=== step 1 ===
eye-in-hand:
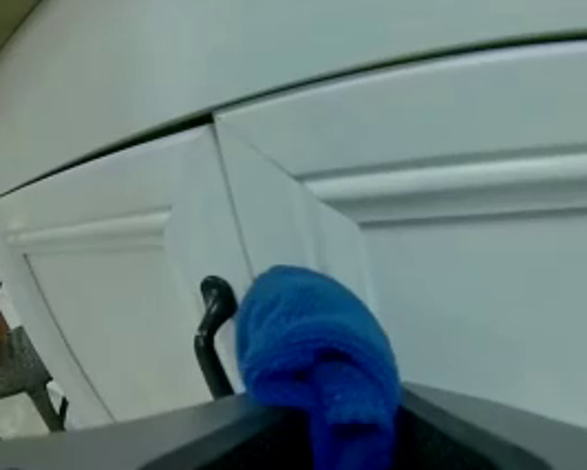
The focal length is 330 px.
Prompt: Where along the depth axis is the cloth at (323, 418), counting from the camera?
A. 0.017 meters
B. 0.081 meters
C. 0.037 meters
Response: B

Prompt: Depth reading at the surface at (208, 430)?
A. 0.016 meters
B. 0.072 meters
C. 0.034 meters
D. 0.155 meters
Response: B

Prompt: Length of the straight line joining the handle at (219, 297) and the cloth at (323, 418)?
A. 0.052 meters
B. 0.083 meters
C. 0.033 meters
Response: B

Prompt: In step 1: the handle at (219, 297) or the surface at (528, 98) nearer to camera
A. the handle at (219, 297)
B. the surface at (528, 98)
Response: B

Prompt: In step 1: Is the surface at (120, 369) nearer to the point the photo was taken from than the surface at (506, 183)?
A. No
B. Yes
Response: A

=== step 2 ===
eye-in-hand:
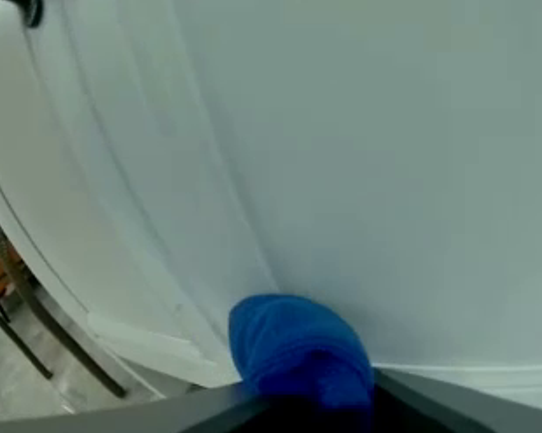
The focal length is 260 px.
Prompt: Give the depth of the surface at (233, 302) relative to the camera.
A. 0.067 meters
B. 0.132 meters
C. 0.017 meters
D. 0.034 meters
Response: B

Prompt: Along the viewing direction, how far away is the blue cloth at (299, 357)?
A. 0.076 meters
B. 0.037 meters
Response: A

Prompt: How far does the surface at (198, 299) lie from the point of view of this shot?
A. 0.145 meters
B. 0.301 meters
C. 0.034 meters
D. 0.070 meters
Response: A

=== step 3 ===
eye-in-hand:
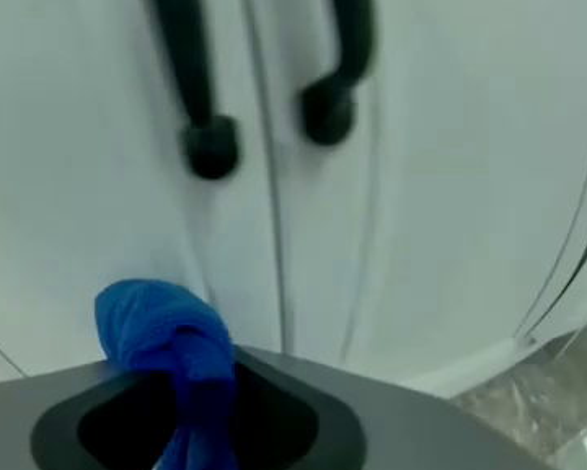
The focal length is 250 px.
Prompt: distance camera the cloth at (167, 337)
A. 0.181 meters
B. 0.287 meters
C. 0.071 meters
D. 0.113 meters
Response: C

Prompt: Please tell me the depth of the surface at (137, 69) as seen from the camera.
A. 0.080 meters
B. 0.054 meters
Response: B

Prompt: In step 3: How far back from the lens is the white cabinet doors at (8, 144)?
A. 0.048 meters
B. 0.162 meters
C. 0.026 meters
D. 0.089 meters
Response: A

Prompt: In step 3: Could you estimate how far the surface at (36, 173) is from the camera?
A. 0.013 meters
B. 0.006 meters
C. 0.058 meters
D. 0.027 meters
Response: C

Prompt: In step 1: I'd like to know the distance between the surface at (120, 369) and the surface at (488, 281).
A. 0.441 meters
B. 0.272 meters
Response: B

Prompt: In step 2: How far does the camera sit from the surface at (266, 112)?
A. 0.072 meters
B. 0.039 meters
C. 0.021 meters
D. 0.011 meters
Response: A

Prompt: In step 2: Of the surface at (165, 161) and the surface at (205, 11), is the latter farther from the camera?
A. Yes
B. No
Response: B

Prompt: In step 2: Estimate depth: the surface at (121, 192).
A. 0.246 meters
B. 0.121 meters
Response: B

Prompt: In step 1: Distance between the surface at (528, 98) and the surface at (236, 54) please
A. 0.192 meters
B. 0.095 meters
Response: B

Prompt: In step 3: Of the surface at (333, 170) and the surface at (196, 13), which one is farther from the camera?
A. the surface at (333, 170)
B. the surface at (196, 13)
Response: A

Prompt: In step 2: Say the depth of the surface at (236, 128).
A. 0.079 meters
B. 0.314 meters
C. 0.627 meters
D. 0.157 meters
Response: A

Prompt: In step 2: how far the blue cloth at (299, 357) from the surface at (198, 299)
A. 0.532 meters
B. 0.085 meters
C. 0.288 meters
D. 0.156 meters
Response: B

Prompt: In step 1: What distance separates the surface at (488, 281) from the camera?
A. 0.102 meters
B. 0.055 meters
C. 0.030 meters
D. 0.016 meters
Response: A

